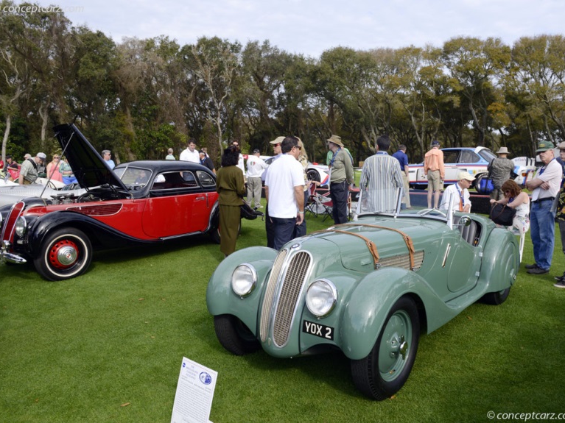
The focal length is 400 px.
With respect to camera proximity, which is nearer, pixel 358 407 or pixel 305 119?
pixel 358 407

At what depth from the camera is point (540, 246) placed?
5.94 m

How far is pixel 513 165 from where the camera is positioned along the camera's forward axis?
10.1 metres

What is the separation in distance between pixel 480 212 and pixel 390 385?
9.42m

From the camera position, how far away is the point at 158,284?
18.9ft

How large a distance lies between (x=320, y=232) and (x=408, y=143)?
148ft

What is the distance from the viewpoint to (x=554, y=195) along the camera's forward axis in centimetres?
551

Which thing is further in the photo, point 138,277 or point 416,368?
point 138,277

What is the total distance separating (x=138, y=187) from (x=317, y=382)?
5026 mm

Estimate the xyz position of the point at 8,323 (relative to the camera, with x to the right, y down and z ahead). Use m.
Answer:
(-3.02, 1.23, 4.47)

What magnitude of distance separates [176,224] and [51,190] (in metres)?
3.53

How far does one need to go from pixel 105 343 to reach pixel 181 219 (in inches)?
140

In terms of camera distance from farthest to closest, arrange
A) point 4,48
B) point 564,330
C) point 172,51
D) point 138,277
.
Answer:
1. point 172,51
2. point 4,48
3. point 138,277
4. point 564,330

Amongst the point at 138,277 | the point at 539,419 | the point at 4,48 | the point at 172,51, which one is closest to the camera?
the point at 539,419

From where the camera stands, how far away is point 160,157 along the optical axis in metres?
35.9

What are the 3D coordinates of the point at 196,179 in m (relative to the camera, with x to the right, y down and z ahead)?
(-1.66, -0.61, 7.76)

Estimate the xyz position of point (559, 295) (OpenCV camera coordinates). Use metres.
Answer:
(3.49, 1.06, 5.05)

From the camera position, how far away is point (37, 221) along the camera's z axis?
222 inches

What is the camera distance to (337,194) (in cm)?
762

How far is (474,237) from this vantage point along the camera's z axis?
4755 millimetres

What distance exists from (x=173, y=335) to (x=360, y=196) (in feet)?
8.90

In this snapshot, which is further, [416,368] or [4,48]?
[4,48]

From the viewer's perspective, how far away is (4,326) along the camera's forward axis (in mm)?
4373
